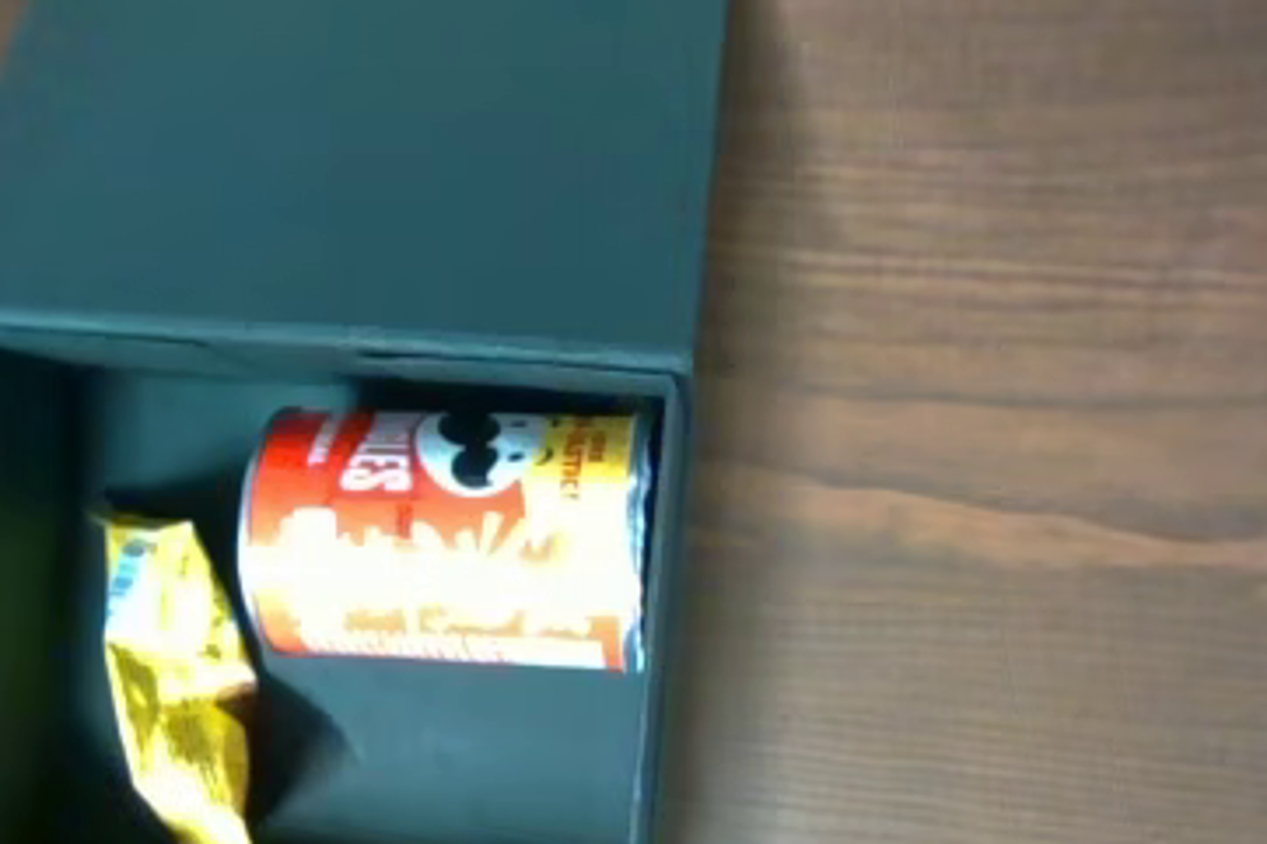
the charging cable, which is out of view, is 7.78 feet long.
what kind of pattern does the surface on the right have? it has a brown wood grain pattern with streaky lines.
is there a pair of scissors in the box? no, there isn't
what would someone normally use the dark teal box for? it's used for holding or storing things.
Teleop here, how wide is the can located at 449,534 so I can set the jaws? 0.064 m wide.
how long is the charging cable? the charging cable is 7.78 feet long.
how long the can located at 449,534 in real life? About 0.098 m, I think.
